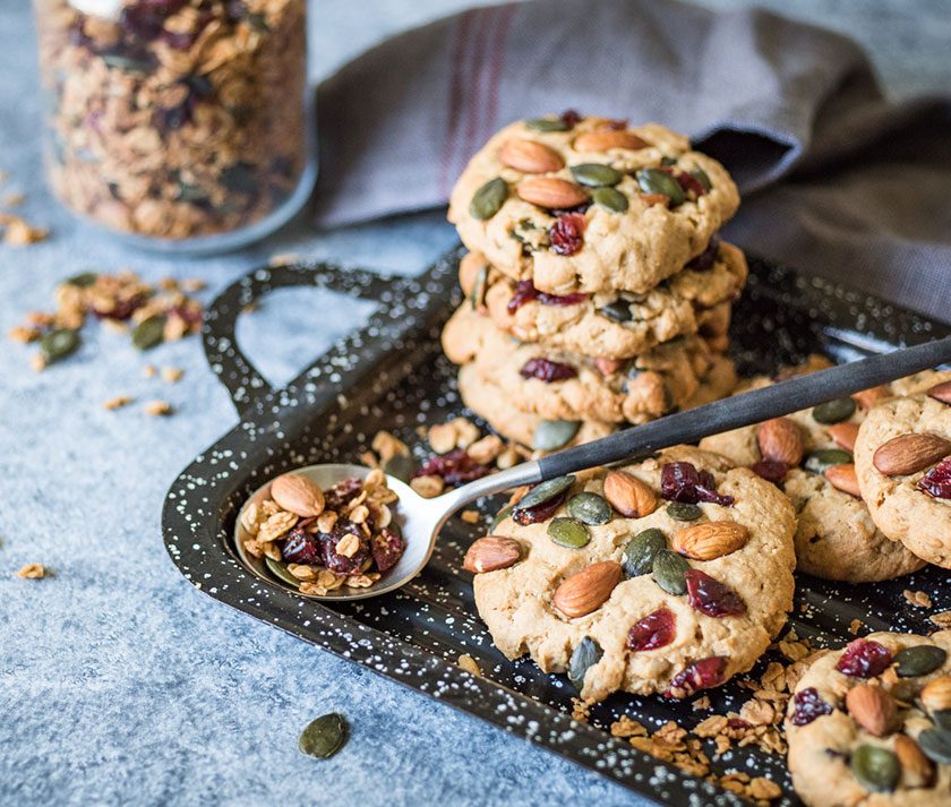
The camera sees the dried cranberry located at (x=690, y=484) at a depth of 0.483 metres.
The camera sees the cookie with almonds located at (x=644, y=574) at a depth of 0.462 metres.
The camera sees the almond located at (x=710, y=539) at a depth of 0.464 metres.
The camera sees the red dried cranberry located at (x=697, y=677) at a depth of 0.446 metres.
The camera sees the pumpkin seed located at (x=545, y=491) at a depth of 0.482 metres.
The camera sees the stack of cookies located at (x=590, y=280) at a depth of 0.491 metres.
